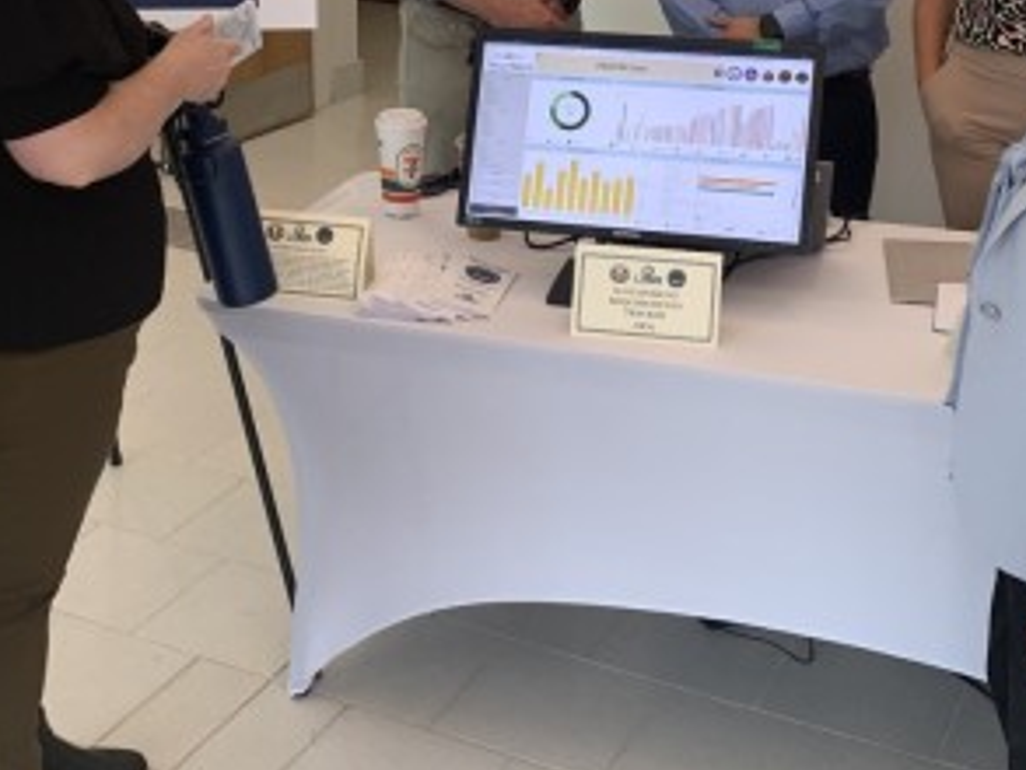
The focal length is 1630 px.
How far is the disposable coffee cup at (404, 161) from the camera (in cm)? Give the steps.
Edge pixels: (400, 107), (400, 214)
Real size ≈ 16.1 cm
Apparent size = 214 - 107 = 107 px
Distance from the camera = focal length * real size / apparent size = 1630 * 16.1 / 107 = 245.3 cm
